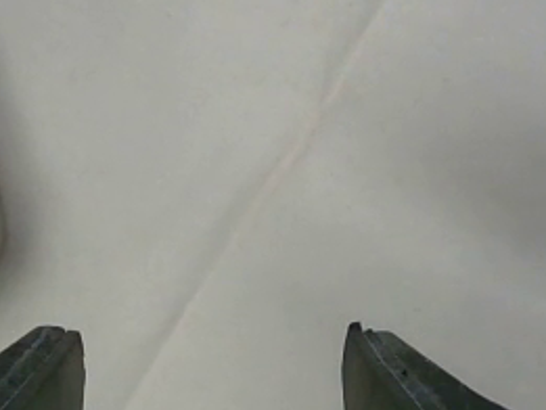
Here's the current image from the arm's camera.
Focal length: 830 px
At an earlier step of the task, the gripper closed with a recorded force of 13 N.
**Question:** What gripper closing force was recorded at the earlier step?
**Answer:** The recorded closing force was 13 N.

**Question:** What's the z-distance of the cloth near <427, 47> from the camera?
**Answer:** Approximately 27.1 centimetres

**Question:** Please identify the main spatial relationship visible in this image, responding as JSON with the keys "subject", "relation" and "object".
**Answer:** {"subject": "gripper jaws", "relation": "above", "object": "pale creased surface"}

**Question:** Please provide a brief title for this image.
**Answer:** Gripper Over a Creased Pale Surface

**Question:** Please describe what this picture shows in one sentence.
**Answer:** The picture shows a pale, cloth-like surface with a diagonal crease, two dark gripper jaws at the bottom edge, and a sliver of an unidentified object at the left edge.

